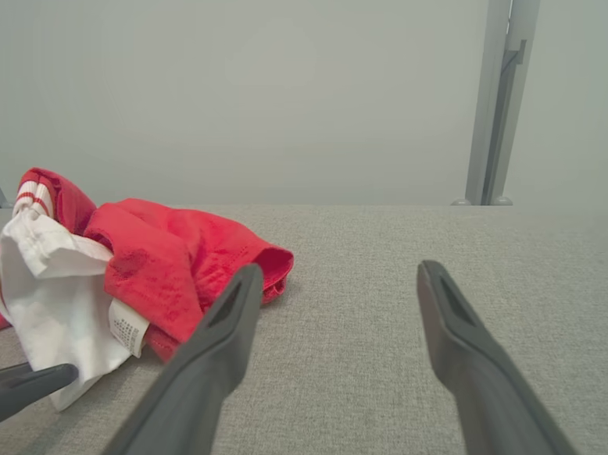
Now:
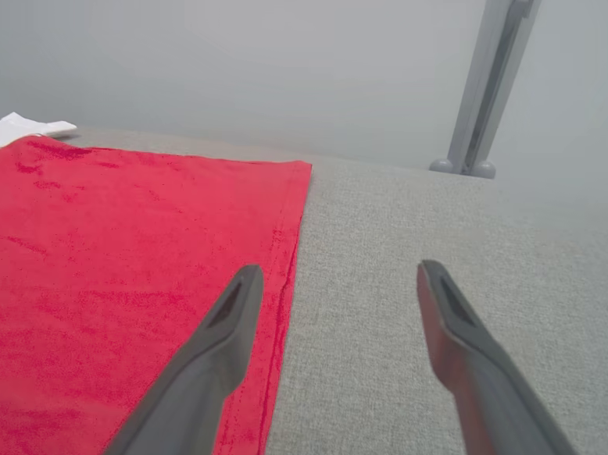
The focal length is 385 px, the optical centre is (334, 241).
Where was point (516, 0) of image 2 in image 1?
[508, 50]
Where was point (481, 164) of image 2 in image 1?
[498, 199]
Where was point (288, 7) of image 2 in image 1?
[304, 81]
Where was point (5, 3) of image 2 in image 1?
[38, 106]
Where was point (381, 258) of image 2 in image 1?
[459, 282]
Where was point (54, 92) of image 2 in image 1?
[83, 182]
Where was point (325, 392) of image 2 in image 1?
[454, 409]
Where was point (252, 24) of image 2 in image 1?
[271, 100]
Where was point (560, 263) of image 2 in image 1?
out of view
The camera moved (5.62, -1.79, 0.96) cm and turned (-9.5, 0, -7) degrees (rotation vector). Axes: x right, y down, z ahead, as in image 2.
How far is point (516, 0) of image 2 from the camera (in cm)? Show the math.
Same point in image 1: (508, 50)
Lens distortion: small
With the camera's turn undone = (508, 50) rotated by (9.5, 0, 7) degrees = (554, -11)
Parallax in x = 554 − 516 = 38 px
Pixels from centre = 554 − 334 = 220 px
Depth = (focal length × move right − pixels from centre × move ahead) / parallax = (385 × 5.62 − 220 × 0.96) / 38 = (2163.7 − 211.2) / 38 = 1952.5 / 38 = 51.4 cm
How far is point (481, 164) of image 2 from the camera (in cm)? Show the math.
Same point in image 1: (498, 199)
Lens distortion: small
With the camera's turn undone = (498, 199) rotated by (9.5, 0, 7) degrees = (511, 154)
Parallax in x = 511 − 481 = 30 px
Pixels from centre = 511 − 334 = 177 px
Depth = (focal length × move right − pixels from centre × move ahead) / parallax = (385 × 5.62 − 177 × 0.96) / 30 = (2163.7 − 169.92) / 30 = 1993.78 / 30 = 66.5 cm
